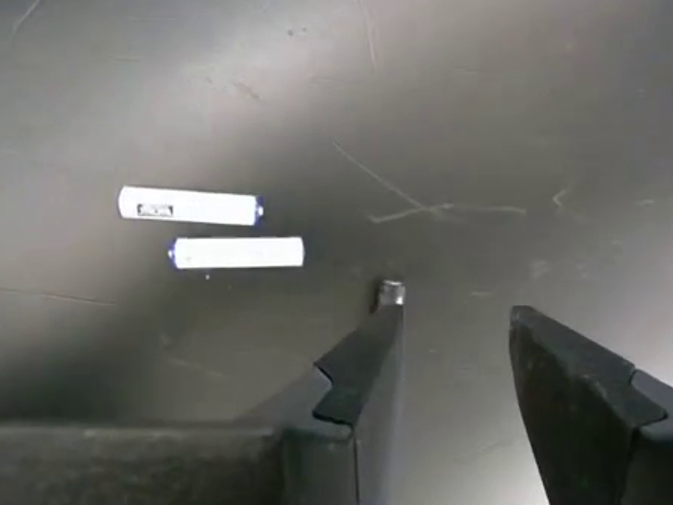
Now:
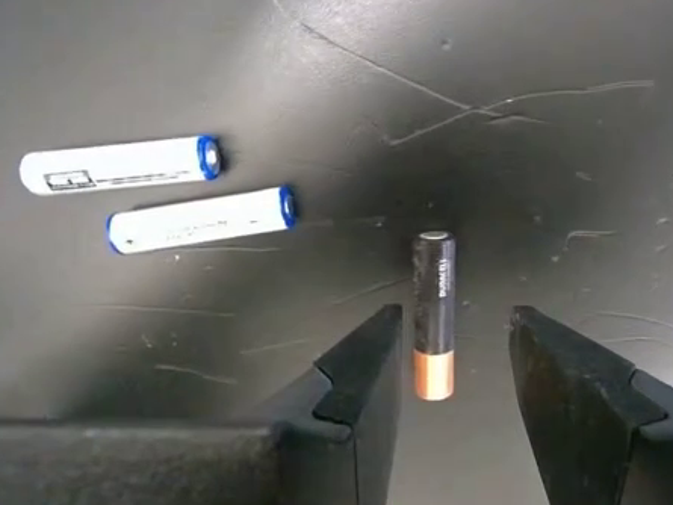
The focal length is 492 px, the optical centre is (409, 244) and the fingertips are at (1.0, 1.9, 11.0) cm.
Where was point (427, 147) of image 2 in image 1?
[394, 226]
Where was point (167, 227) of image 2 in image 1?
[218, 253]
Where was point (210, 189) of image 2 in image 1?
[250, 232]
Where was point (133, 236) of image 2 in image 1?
[191, 255]
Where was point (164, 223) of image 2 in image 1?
[216, 249]
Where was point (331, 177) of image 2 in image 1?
[331, 236]
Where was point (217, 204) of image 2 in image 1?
[258, 242]
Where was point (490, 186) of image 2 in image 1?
[428, 256]
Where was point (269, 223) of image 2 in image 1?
[291, 260]
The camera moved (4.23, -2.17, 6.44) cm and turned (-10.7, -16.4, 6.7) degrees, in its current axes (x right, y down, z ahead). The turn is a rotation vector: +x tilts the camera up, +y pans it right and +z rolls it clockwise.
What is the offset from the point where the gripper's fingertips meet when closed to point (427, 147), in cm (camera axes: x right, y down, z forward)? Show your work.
Match in image 1: (394, 226)
Lens distortion: small
With the camera's turn undone = (394, 226) rotated by (10.7, 16.4, -6.7) degrees = (531, 123)
Disparity in x = 531 - 427 = 104 px
Pixels from centre = 531 - 409 = 122 px
Depth = (focal length × move right - pixels from centre × move ahead) / disparity = (492 × 4.23 - 122 × 6.44) / 104 = (2081.16 - 785.68) / 104 = 1295.48 / 104 = 12.5 cm
Right of the camera = (x - centre x) × depth / focal length = (427 - 409) × 12.5 / 492 = 0.5 cm
Down from the camera = (y - centre y) × depth / focal length = (147 - 244) × 12.5 / 492 = -2.5 cm
Offset = (right, down, depth) - fingertips = (0.5, -2.5, 12.5) - (1.0, 1.9, 11.0) = (-0.5, -4.4, 1.5) cm
Would the fingertips close on that exact spot? no
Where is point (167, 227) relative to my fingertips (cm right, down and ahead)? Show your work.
Match in image 1: (218, 253)
Lens distortion: small
With the camera's turn undone = (218, 253) rotated by (10.7, 16.4, -6.7) degrees = (363, 176)
Disparity in x = 363 - 167 = 196 px
Pixels from centre = 363 - 409 = -46 px
Depth = (focal length × move right - pixels from centre × move ahead) / disparity = (492 × 4.23 - (-46) × 6.44) / 196 = (2081.16 - (-296.24)) / 196 = 2377.4 / 196 = 12.1 cm
Right of the camera = (x - centre x) × depth / focal length = (167 - 409) × 12.1 / 492 = -6.0 cm
Down from the camera = (y - centre y) × depth / focal length = (227 - 244) × 12.1 / 492 = -0.4 cm
Offset = (right, down, depth) - fingertips = (-6.0, -0.4, 12.1) - (1.0, 1.9, 11.0) = (-7.0, -2.3, 1.1) cm
Would the fingertips close on that exact spot? no
